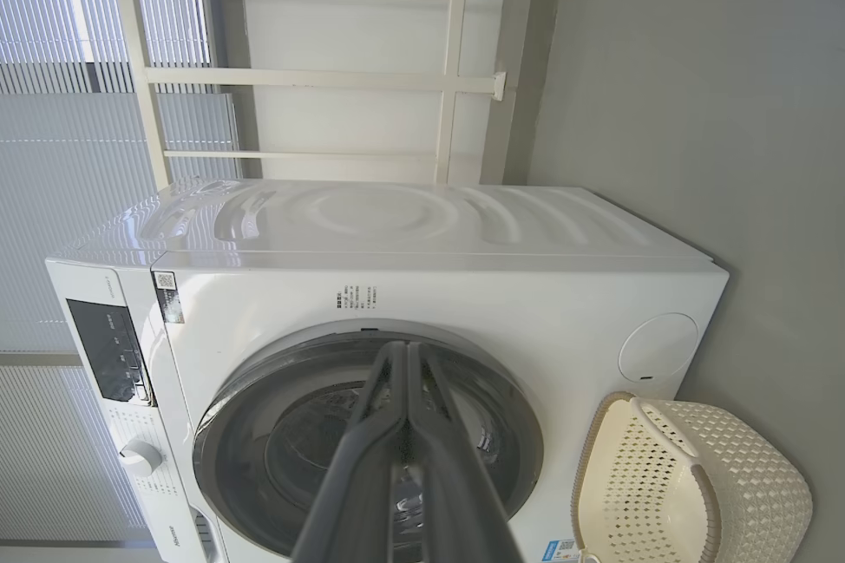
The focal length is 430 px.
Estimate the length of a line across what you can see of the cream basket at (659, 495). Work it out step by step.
Physical size ~ 28.2 cm
Edges: (573, 495), (809, 495)
Size in the image = 809 - 573 = 236 px
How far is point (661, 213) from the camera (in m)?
0.65
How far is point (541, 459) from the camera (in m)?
0.59
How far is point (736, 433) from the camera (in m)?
0.42
